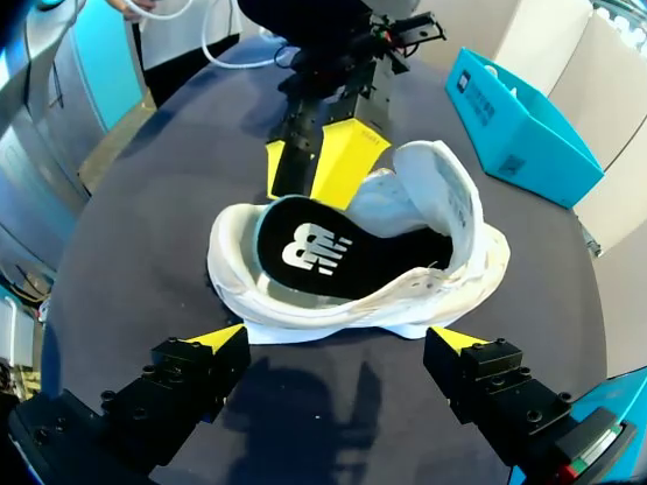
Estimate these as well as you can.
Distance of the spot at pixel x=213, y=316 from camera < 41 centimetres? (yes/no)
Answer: Yes.
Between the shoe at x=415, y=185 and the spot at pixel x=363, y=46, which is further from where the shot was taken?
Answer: The shoe at x=415, y=185.
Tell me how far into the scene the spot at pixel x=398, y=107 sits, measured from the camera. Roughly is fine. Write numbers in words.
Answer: Forty-one centimetres.
